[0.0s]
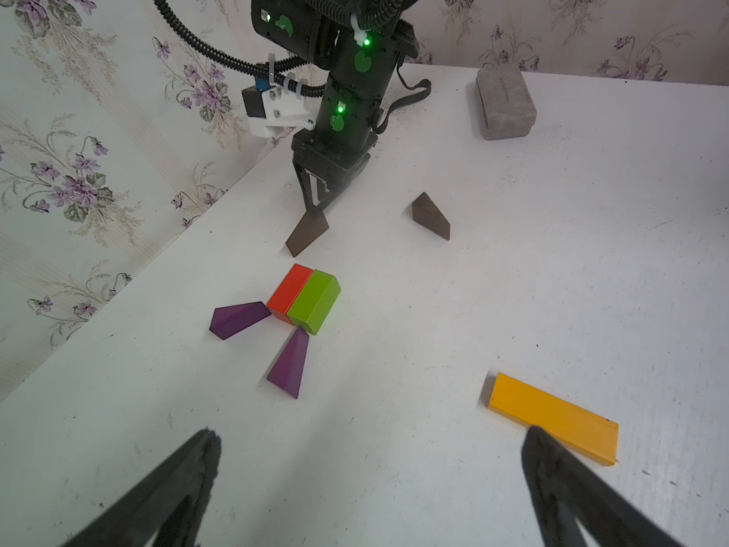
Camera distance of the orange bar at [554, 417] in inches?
9.7
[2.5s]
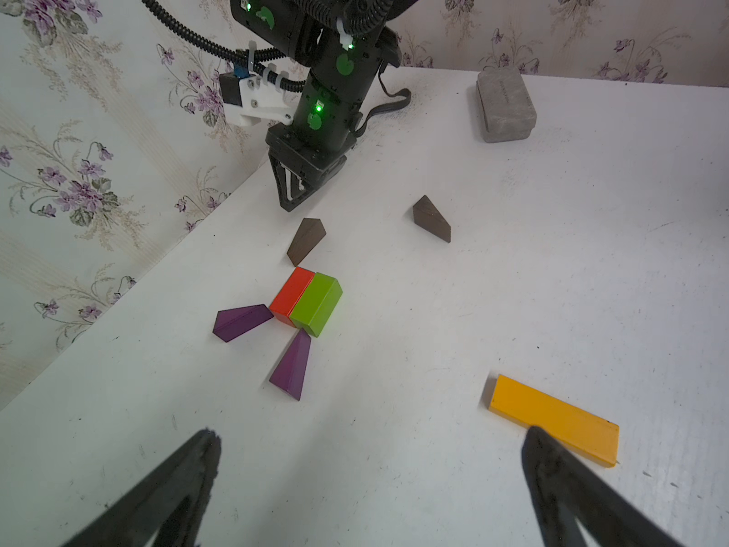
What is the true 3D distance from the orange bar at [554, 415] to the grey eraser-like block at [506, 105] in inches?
16.3
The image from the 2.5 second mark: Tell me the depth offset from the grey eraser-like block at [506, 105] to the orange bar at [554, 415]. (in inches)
-8.4
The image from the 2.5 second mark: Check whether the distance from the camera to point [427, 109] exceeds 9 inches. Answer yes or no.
yes
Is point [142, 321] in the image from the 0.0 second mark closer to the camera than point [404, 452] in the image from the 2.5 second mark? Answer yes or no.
no
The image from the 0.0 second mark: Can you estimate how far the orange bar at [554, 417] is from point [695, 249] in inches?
9.4
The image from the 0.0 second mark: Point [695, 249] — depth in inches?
12.2
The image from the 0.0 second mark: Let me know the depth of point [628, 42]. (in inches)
20.3
